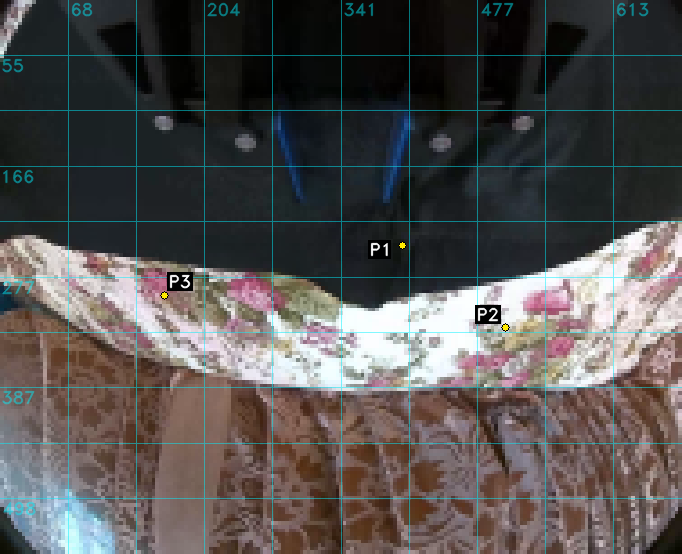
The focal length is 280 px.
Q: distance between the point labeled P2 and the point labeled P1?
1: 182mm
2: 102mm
1
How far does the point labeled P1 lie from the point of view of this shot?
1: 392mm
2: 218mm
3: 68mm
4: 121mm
4
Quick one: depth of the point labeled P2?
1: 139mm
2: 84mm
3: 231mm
3
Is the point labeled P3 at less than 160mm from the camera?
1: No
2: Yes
1
